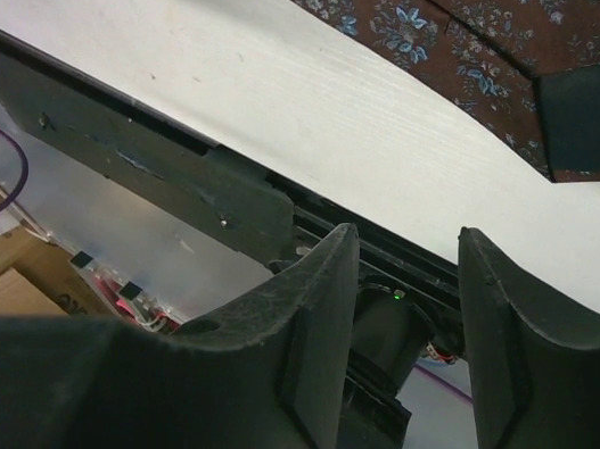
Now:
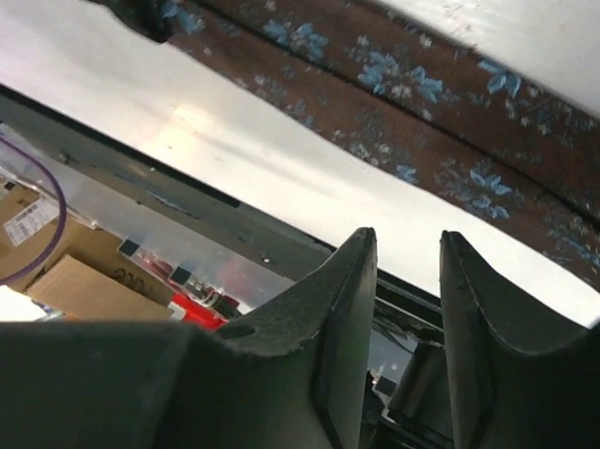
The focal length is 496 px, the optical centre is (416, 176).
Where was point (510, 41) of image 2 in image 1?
out of view
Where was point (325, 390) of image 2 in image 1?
on the gripper
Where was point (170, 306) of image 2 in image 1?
hidden
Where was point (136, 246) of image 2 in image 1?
[89, 258]
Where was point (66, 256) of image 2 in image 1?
[11, 270]
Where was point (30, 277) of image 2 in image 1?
out of view
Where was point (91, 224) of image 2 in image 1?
[46, 236]
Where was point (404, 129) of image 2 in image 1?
out of view
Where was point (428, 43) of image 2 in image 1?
out of view
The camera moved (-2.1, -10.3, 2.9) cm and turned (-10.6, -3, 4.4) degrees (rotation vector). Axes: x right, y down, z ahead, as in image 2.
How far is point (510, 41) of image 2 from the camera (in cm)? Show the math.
Match in image 1: out of view, so can't triangulate
Depth ≈ 11.3 cm
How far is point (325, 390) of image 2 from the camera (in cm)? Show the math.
Match in image 1: it moves with the camera, so can't triangulate
Depth ≈ 6.5 cm
